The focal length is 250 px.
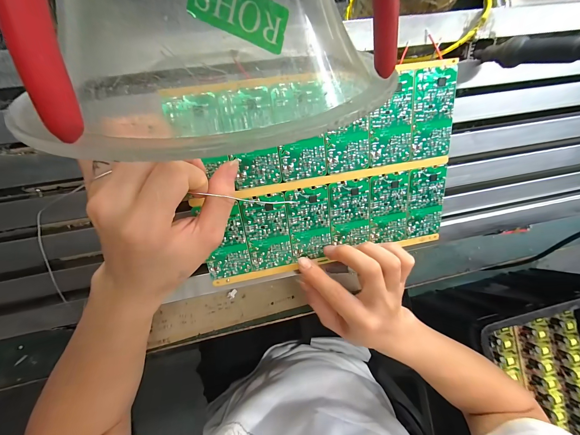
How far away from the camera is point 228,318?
0.30 metres

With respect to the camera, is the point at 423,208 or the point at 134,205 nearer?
the point at 134,205

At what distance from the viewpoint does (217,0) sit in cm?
7.1

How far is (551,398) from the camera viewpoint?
594mm

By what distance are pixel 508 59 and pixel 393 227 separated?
17.4 cm

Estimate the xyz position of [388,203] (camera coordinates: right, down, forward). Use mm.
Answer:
(97, -13, 242)

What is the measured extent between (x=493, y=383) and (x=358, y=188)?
0.32 meters

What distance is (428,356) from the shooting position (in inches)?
12.12

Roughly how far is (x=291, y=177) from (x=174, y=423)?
4.358 feet

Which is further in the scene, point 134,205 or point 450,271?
point 450,271

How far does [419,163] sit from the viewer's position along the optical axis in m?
0.23

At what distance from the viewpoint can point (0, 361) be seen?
0.883 feet

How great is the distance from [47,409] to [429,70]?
1.509 ft

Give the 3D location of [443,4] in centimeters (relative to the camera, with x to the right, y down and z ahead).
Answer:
(14.4, -20.0, 23.1)

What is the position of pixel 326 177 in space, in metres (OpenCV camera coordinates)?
(0.032, -0.036, 0.221)

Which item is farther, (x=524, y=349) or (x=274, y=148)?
(x=524, y=349)

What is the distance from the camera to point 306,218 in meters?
0.23

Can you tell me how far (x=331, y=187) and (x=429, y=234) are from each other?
0.13 m

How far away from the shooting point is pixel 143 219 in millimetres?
132

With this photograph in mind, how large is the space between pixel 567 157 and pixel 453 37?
0.21m

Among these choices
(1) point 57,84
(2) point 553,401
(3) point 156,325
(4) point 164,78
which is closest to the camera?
(1) point 57,84

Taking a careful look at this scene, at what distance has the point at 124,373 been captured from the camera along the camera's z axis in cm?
23.4

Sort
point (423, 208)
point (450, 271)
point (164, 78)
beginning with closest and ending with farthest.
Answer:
1. point (164, 78)
2. point (423, 208)
3. point (450, 271)
